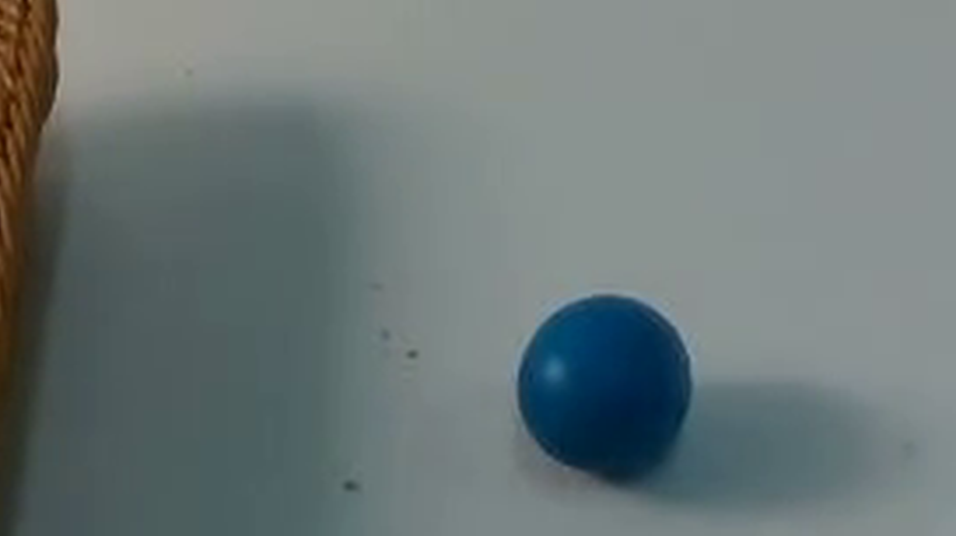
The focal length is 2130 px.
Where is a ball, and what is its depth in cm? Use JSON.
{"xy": [604, 383], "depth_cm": 50.9}
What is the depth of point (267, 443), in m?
0.57
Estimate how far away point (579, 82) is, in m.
0.65
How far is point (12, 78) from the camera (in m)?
0.59
